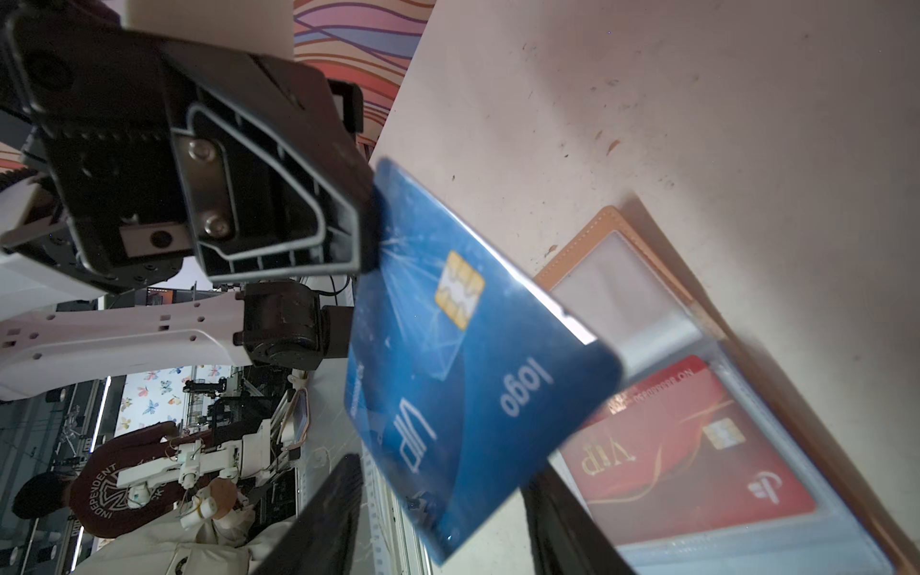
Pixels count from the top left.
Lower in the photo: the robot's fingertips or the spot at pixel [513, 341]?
In the photo, the robot's fingertips appear lower than the spot at pixel [513, 341].
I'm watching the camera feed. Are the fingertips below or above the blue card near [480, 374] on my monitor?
In the image, the fingertips are below the blue card near [480, 374].
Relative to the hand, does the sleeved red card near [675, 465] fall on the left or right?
The sleeved red card near [675, 465] is positioned to the gripper's right.
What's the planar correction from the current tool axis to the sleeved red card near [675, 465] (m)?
The in-plane displacement from the gripper axis to the sleeved red card near [675, 465] amounts to 0.100 m right and 0.037 m down.
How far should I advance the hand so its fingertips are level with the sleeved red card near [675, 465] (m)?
Along the gripper's pointing direction, the sleeved red card near [675, 465] lies ahead of the fingertips by 0.027 m.
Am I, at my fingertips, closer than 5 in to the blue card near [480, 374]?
Yes.
